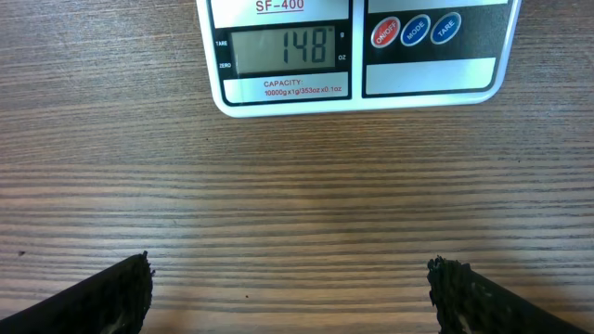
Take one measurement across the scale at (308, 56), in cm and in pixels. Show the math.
Real size ~ 15.3 cm
Endpoints: (206, 58), (508, 58)
Apparent size = 508 - 206 = 302 px
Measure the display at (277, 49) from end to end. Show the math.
Real size ~ 5.0 cm
Endpoints: (233, 53), (334, 46)
Apparent size = sqrt((334 - 233)**2 + (53 - 46)**2) = 101 px
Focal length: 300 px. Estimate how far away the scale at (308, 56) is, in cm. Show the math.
Distance from the camera = focal length * real size / apparent size = 300 * 15.3 / 302 = 15.2 cm
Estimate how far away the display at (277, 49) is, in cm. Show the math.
Distance from the camera = focal length * real size / apparent size = 300 * 5.0 / 101 = 14.9 cm
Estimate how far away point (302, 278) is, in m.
0.215
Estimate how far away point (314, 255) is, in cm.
20.8
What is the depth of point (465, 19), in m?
0.143
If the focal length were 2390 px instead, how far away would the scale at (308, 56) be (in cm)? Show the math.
Distance from the camera = focal length * real size / apparent size = 2390 * 15.3 / 302 = 121.1 cm
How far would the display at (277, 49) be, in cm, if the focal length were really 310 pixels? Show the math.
Distance from the camera = focal length * real size / apparent size = 310 * 5.0 / 101 = 15.3 cm
